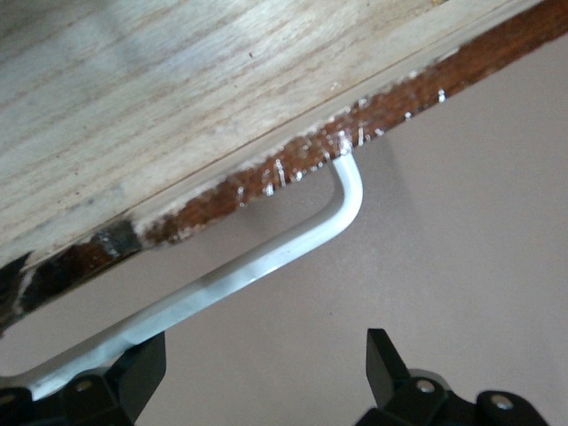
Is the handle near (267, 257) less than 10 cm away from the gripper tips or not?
yep
